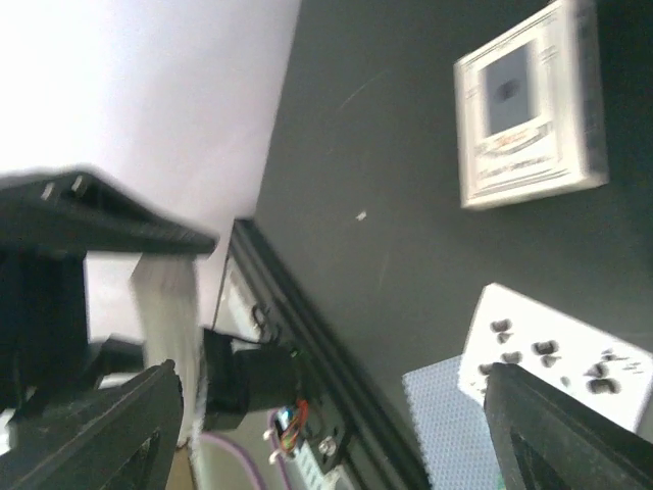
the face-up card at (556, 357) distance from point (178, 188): 535 mm
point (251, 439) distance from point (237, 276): 234 mm
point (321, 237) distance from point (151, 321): 283 mm
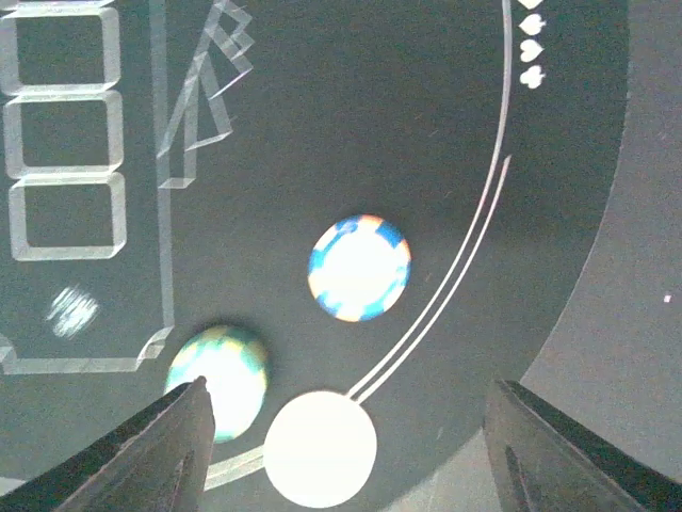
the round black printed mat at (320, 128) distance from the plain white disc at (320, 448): 138 mm
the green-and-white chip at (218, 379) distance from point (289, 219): 72 mm
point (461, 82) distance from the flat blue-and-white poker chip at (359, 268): 91 mm
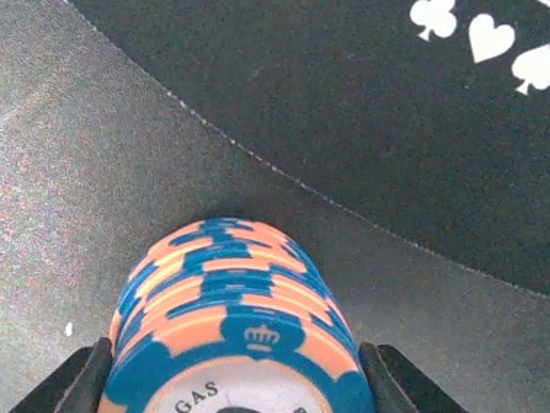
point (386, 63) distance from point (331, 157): 20 mm
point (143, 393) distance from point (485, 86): 81 mm
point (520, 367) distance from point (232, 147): 80 mm
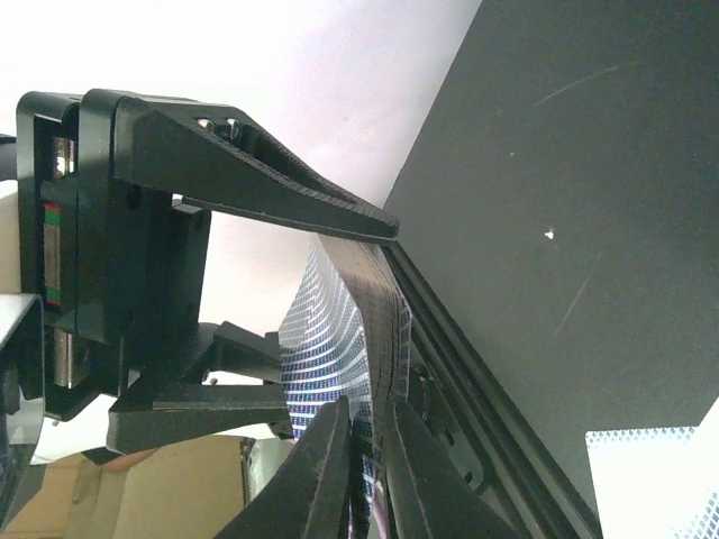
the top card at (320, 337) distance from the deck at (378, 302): 27 mm
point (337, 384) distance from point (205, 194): 60 mm
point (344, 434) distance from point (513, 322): 284 mm
